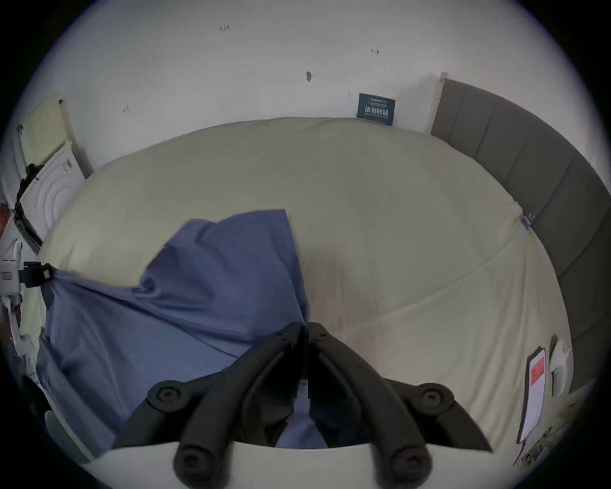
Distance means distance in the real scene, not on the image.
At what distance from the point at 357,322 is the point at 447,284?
0.414 feet

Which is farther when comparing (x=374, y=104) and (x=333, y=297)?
(x=374, y=104)

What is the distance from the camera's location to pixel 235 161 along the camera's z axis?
13.74 inches

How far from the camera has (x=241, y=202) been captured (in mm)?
256

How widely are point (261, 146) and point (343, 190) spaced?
259mm

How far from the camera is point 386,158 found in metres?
0.361

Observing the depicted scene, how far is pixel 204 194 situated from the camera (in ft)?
0.903

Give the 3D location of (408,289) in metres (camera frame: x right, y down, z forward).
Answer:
(0.113, 0.049, 0.174)

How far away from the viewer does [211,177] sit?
0.309 meters

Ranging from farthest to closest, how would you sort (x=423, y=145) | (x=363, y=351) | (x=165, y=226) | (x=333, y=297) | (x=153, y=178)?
1. (x=423, y=145)
2. (x=153, y=178)
3. (x=165, y=226)
4. (x=333, y=297)
5. (x=363, y=351)

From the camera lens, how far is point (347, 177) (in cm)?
30.0

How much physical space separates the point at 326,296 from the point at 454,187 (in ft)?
1.223

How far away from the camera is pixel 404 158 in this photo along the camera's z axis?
36.9 centimetres

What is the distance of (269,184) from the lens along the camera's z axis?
285 mm

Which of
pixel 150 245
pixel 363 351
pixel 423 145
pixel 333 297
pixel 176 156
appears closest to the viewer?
pixel 363 351

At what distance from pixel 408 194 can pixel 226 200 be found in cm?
30.3

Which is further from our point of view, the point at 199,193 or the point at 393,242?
the point at 199,193

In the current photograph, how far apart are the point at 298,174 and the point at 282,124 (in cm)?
38.7

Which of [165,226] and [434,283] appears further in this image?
[165,226]

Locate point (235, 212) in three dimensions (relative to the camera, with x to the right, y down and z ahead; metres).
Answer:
(-0.101, -0.046, 0.243)

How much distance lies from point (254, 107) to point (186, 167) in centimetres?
49.6

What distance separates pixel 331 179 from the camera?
295mm

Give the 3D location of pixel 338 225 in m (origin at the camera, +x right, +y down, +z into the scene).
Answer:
(0.042, -0.025, 0.228)
